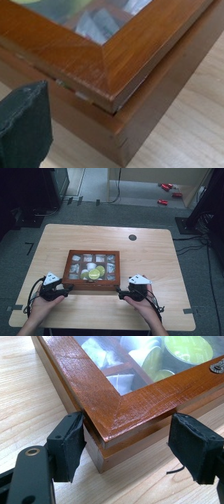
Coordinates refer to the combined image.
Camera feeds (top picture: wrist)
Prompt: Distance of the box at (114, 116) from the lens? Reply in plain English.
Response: From the viewpoint of this photo, the box at (114, 116) is 124 mm away.

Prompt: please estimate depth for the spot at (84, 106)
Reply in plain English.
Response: The spot at (84, 106) is at a depth of 129 mm.

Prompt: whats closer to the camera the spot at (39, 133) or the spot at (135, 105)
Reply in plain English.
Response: Weighing the spot at (39, 133) against the spot at (135, 105) for camera distance, the nearer is the spot at (39, 133).

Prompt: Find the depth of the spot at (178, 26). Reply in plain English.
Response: Looking through the camera, the spot at (178, 26) is about 135 mm away.

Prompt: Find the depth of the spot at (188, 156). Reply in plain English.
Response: From where the picture was taken, the spot at (188, 156) is about 161 mm away.

